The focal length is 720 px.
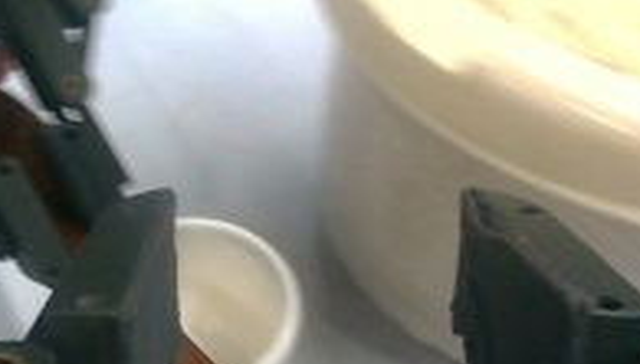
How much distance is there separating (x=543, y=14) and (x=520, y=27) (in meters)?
0.015

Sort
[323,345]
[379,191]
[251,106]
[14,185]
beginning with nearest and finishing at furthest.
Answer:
[14,185]
[379,191]
[323,345]
[251,106]

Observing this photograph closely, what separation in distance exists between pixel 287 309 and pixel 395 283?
57mm

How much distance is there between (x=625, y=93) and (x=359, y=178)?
101 mm

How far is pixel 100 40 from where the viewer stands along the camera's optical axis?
0.389m

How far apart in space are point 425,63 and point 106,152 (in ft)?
0.268

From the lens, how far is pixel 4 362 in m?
0.066

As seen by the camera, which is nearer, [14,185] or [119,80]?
[14,185]

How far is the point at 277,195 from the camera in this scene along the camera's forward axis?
1.098 ft

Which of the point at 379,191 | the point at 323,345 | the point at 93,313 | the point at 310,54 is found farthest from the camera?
the point at 310,54

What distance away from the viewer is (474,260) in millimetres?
97

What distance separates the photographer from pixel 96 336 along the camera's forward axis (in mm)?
69

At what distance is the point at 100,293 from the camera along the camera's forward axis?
2.83 inches

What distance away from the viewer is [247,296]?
0.787 ft

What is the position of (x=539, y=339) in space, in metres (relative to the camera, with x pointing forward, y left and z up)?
(0.081, -0.024, -0.018)

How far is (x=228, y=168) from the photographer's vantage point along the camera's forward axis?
341 mm

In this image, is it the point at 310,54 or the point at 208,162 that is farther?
the point at 310,54

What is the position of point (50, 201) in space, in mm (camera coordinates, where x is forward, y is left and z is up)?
(177, 69, -5)

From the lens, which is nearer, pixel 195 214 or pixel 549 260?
pixel 549 260

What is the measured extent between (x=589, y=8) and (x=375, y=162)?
0.077 metres

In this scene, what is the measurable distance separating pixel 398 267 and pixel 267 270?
0.050 metres

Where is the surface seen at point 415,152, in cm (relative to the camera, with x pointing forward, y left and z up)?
(21.1, -2.7, 0.8)

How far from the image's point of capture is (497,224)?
0.093m
